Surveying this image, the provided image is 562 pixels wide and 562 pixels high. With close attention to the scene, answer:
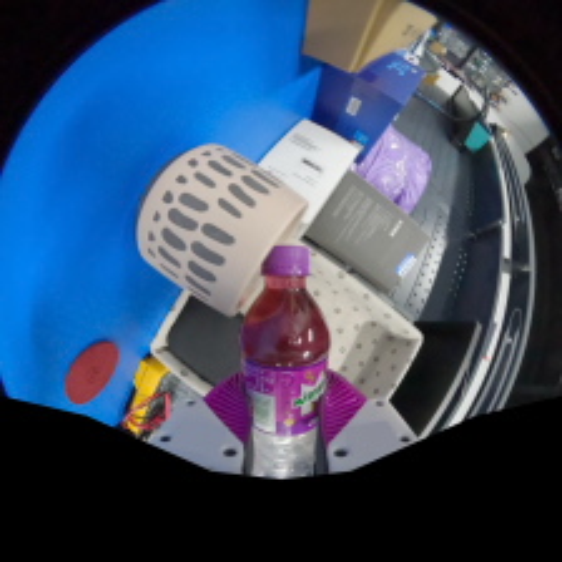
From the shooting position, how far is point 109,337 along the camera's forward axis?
5.75 inches

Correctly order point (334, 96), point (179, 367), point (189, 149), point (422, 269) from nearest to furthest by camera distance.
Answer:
point (189, 149) < point (334, 96) < point (179, 367) < point (422, 269)

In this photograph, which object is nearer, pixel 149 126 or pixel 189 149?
pixel 149 126

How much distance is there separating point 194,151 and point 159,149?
22mm

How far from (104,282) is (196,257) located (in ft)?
0.264

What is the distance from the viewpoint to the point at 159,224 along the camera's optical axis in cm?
10.1

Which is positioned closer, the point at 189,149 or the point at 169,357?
the point at 189,149

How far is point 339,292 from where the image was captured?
0.335 meters

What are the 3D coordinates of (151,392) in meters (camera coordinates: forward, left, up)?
(0.235, 0.181, -0.156)

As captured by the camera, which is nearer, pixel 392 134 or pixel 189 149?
pixel 189 149

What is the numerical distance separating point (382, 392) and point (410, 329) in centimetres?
10.7

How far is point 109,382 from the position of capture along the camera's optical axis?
6.71 inches

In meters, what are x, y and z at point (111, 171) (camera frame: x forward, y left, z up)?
(0.071, 0.083, 0.053)

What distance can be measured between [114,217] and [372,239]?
0.340m

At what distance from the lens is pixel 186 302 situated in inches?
10.69

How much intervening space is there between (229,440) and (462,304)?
0.775 metres

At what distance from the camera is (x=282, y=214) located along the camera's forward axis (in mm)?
104

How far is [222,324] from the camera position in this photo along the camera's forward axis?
0.887 ft

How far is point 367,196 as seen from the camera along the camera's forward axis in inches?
12.18

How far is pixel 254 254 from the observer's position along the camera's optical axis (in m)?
0.099

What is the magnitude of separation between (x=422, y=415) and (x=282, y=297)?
0.358 metres

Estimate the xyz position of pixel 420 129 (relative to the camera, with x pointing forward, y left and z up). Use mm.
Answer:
(692, -669, 730)

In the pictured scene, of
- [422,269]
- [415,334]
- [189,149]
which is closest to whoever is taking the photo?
[189,149]
